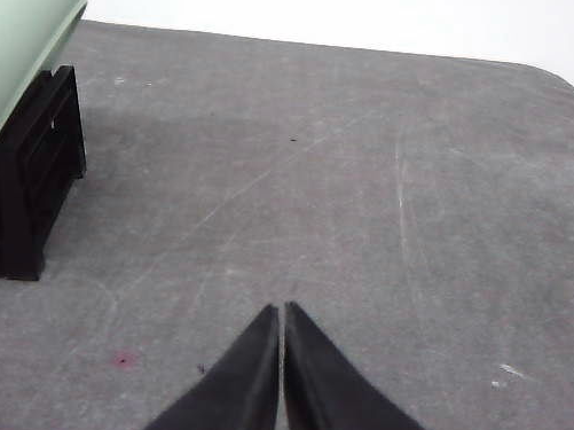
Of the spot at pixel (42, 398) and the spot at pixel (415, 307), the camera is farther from the spot at pixel (415, 307).
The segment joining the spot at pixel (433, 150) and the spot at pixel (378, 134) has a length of 5.2 cm.
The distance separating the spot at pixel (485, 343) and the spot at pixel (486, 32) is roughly 54.1 cm.
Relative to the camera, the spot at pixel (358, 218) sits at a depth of 36.8 cm.
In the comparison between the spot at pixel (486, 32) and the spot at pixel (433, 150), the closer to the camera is the spot at pixel (433, 150).
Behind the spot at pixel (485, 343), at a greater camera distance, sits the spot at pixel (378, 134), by 20.0 cm.
